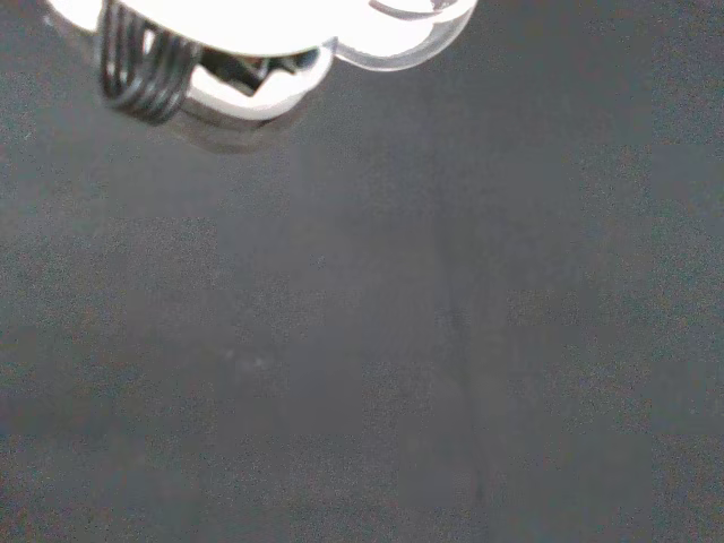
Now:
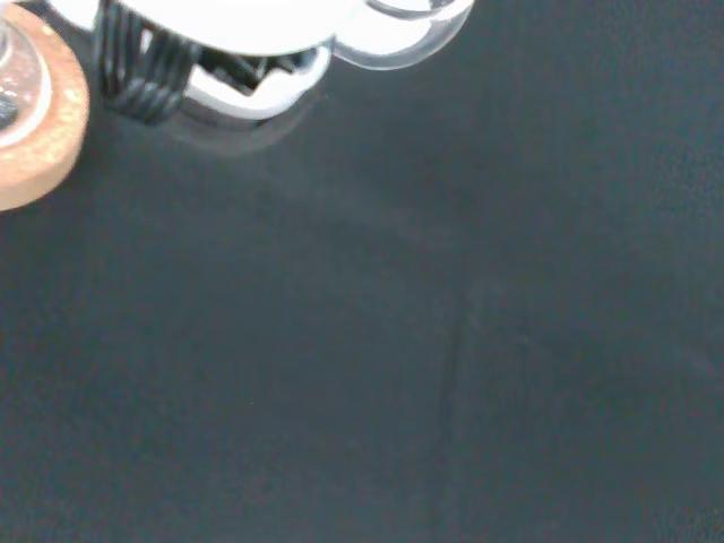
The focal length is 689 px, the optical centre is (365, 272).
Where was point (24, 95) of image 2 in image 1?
out of view
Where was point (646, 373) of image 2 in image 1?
out of view
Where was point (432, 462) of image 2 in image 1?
out of view
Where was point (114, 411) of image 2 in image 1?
out of view
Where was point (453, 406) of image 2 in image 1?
out of view
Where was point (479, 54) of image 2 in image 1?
[432, 252]
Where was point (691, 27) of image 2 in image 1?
[673, 137]
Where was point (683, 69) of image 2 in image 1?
[680, 186]
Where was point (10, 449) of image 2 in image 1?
out of view
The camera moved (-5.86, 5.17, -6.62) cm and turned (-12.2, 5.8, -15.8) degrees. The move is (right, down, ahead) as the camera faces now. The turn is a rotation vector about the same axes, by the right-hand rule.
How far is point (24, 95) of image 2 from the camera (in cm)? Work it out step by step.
Same point in image 1: out of view, so can't triangulate
Estimated depth ~ 26.2 cm
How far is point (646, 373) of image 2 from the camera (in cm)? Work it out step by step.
Same point in image 1: out of view, so can't triangulate
Estimated depth ~ 42.5 cm
